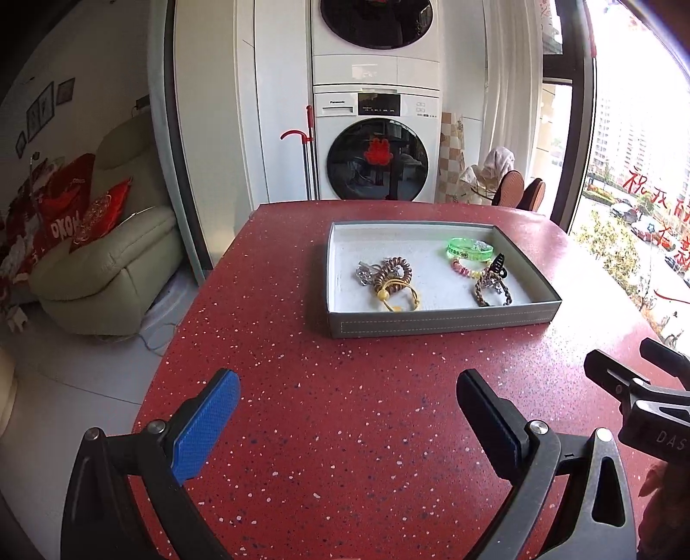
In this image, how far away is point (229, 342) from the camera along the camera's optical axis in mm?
275

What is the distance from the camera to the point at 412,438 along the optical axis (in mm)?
188

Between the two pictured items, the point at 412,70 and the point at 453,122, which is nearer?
the point at 412,70

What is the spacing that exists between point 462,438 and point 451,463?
24 millimetres

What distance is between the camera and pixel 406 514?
139mm

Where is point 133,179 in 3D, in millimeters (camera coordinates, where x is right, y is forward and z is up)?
(-1121, 956, 602)

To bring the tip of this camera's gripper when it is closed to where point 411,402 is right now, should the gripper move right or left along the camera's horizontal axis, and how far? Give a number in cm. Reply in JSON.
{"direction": "right", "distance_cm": 5.5}

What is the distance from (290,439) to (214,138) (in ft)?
3.39

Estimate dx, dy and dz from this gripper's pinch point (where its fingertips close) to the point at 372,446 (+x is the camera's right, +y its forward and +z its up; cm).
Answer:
(2.0, 5.5, -8.5)

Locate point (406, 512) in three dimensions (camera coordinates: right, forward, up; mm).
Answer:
(42, 140, -157)

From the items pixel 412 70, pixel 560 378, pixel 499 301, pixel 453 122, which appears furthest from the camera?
pixel 453 122

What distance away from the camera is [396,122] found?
3.394 feet

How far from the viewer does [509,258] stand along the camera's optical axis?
1.225 ft

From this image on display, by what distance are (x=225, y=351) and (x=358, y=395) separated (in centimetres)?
15.1

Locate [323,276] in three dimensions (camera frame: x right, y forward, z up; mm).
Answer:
(-34, 361, 24)

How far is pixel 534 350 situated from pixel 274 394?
28.4 cm

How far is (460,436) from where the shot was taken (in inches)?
7.26

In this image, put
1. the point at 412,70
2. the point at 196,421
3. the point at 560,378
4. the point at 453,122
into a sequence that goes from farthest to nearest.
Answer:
the point at 453,122 > the point at 412,70 > the point at 560,378 > the point at 196,421

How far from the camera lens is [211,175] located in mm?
882

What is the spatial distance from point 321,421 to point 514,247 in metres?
0.38

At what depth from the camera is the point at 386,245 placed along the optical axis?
0.41 meters

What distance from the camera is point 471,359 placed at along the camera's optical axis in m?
0.25

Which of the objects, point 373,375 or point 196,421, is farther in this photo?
point 373,375

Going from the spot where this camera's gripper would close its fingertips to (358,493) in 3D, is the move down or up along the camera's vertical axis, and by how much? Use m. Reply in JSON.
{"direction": "down", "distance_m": 0.111}

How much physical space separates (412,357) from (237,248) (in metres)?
0.35

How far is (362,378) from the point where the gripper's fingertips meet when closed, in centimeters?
11.5

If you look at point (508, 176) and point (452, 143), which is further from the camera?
point (452, 143)
